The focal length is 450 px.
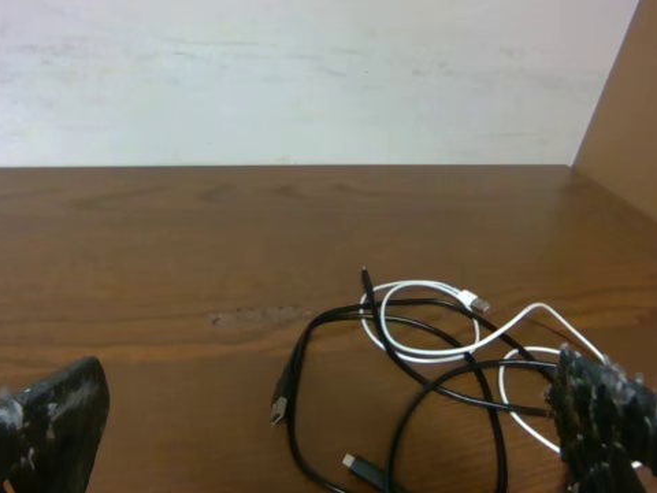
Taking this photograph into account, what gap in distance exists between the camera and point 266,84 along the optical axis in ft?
1.90

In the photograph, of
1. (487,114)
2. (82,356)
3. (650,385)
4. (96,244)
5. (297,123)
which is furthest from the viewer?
(487,114)

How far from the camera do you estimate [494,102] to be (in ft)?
2.22

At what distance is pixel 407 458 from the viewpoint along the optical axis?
26.6 centimetres

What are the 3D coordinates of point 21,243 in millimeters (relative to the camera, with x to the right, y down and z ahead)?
(-294, -3, 416)

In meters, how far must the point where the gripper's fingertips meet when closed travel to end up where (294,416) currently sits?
0.20

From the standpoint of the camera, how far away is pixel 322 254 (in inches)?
17.79

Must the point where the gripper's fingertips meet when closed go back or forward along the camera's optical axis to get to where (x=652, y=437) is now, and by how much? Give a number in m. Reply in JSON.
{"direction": "back", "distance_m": 0.028}

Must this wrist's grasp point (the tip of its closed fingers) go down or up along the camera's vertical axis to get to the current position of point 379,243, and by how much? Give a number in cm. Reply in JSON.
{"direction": "up", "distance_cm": 3.8}

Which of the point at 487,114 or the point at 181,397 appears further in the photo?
the point at 487,114

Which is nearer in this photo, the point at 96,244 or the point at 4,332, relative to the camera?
the point at 4,332

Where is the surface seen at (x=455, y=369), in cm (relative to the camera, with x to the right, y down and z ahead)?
(9.2, 8.9, 32.5)

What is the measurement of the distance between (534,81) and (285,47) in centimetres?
38.4

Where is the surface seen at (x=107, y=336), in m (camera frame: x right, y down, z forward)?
(-0.165, 0.067, 0.328)

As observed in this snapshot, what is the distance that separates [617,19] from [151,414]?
789mm

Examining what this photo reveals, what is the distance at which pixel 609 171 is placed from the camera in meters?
0.69

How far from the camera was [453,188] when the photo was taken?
628 millimetres

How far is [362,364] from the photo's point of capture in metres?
0.33

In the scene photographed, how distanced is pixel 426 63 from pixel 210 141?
31.9 cm

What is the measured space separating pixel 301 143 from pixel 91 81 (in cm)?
27.4

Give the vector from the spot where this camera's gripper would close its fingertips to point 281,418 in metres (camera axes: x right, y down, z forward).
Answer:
(-0.028, 0.074, 0.184)

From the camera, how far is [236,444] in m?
0.26

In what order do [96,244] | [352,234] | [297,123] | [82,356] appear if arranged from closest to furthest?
[82,356], [96,244], [352,234], [297,123]

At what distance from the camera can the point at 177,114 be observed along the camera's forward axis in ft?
1.84

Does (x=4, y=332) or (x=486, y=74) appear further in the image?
(x=486, y=74)

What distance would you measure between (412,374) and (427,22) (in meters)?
0.48

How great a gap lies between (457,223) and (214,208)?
0.948 ft
